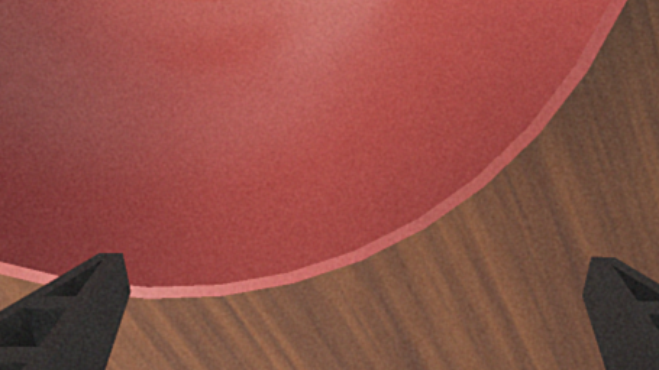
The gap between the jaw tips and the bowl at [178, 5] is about 0.103 m.
